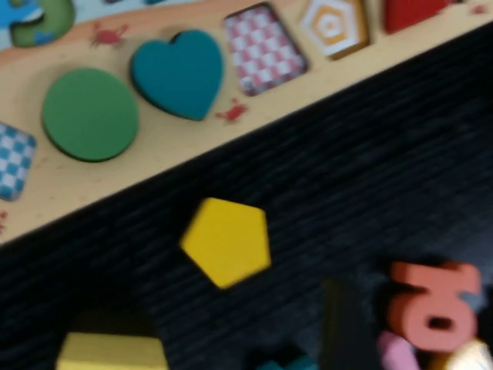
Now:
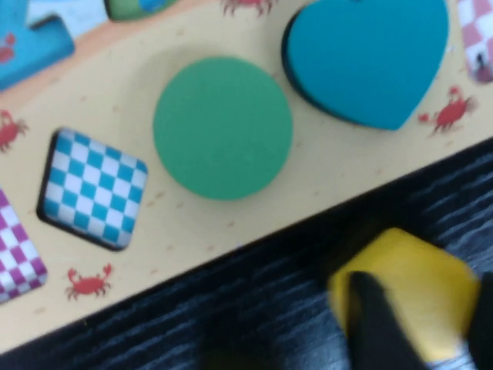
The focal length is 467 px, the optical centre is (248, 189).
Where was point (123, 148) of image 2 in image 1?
[19, 128]
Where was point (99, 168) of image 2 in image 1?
out of view
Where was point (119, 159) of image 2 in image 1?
[14, 138]
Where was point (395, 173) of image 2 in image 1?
[205, 147]
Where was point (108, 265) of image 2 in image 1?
[4, 212]
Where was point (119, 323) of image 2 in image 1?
[8, 265]
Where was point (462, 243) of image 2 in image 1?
[252, 198]
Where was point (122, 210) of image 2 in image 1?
[14, 174]
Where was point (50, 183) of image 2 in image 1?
out of view
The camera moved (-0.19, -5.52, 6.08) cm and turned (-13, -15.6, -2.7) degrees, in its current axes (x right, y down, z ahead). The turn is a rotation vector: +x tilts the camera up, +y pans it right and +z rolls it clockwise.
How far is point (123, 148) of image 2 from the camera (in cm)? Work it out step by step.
In image 1: (19, 128)
Lens distortion: small
Corrected for the turn = (19, 128) rotated by (13, 15.6, 2.7) degrees = (159, 18)
Disparity in y = 18 - 148 = -130 px
Pixels from centre = 18 - 189 = -171 px
Depth = (focal length * move down - pixels from centre * move ahead) / disparity = (467 * (-5.52) - (-171) * 6.08) / (-130) = (-2577.84 - (-1039.68)) / (-130) = -1538.16 / (-130) = 11.8 cm
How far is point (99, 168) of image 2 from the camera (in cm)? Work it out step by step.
In image 1: out of view, so can't triangulate
Depth by eye ≈ 12.2 cm
